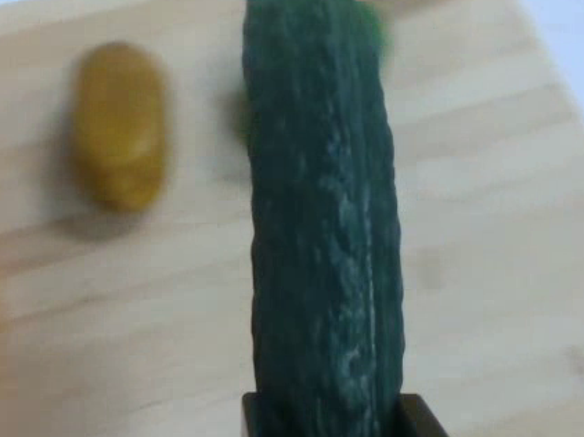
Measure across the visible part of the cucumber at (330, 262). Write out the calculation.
Real size ≈ 2.9 cm
Edge pixels: (252, 265), (399, 260)
Size in the image = √((399 - 252)² + (265 - 260)²) = 147 px
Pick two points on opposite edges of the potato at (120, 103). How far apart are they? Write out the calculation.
Real size ≈ 8.4 cm
Edge pixels: (120, 42), (120, 213)
Size in the image = 213 - 42 = 171 px
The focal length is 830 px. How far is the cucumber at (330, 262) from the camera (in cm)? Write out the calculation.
Depth = focal length × real size / size in the image = 830 × 2.9 / 147 = 16.4 cm
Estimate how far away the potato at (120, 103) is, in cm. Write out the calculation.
Depth = focal length × real size / size in the image = 830 × 8.4 / 171 = 40.8 cm
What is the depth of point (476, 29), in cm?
49.2
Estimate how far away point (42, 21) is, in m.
0.480
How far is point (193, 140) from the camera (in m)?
0.461
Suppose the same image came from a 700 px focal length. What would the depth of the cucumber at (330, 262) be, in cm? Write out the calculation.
Depth = focal length × real size / size in the image = 700 × 2.9 / 147 = 13.8 cm
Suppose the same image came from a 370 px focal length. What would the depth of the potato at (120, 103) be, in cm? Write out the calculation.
Depth = focal length × real size / size in the image = 370 × 8.4 / 171 = 18.2 cm
